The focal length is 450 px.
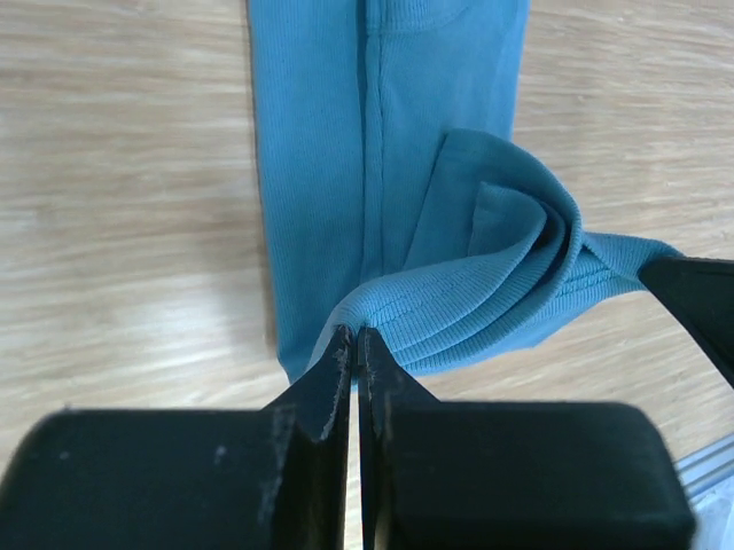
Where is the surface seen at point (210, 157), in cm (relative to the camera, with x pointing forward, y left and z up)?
(20.6, 7.2, 5.5)

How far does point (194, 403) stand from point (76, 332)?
67 mm

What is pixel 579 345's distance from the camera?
1.192ft

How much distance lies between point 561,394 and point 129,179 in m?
0.346

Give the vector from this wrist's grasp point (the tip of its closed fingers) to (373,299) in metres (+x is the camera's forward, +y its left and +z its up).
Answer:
(0.004, -0.005, 0.011)

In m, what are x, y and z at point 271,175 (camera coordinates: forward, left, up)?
(0.216, 0.047, 0.049)

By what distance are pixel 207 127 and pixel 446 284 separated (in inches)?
5.07

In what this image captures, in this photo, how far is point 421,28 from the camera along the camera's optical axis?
0.727ft

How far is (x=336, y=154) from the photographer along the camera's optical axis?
22.6 centimetres

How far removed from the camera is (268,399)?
25.2cm

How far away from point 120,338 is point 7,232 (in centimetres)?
6.3

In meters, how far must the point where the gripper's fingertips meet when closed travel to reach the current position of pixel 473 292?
0.047

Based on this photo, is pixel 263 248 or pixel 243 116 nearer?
pixel 243 116

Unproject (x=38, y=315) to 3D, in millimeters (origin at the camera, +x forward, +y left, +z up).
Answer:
(192, 142, -16)

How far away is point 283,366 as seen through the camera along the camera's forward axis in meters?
0.238

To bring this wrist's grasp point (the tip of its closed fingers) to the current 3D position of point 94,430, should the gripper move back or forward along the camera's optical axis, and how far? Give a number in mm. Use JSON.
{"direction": "back", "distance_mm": 117}

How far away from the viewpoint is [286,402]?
3.24 inches

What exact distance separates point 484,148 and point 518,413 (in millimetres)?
212

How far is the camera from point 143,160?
7.65 inches

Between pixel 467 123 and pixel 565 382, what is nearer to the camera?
pixel 467 123

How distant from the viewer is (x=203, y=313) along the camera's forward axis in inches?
8.79

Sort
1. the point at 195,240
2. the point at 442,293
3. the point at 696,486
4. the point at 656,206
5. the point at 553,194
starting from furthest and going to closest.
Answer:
the point at 696,486 > the point at 656,206 > the point at 195,240 > the point at 553,194 > the point at 442,293

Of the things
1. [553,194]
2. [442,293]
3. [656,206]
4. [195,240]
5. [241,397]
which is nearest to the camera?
[442,293]

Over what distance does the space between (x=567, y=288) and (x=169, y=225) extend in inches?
6.99

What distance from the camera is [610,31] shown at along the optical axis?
0.291 m

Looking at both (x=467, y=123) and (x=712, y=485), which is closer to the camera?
(x=467, y=123)

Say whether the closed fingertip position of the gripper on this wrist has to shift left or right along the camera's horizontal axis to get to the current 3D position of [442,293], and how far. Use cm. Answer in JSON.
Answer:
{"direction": "right", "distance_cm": 3.0}
